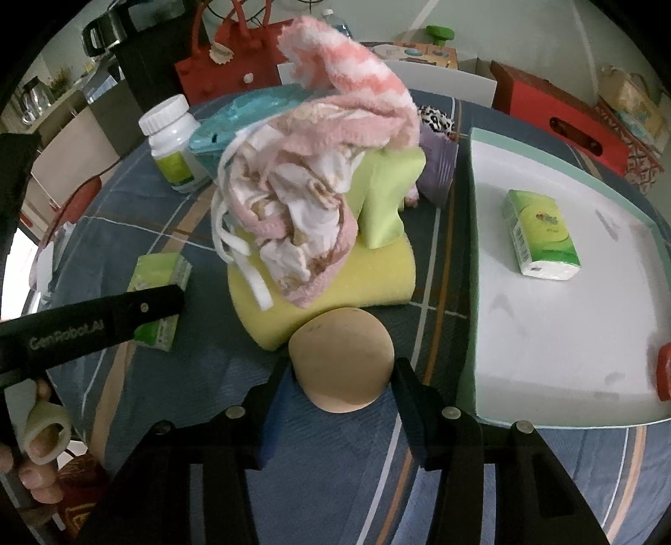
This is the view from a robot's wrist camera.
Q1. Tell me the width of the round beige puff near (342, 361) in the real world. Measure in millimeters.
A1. About 48mm across.

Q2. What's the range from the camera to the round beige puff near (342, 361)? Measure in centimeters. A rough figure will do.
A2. That's 11cm.

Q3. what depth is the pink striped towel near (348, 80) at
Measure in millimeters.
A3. Around 89mm.

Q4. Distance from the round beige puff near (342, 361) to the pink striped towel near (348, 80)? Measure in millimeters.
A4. Just about 132mm.

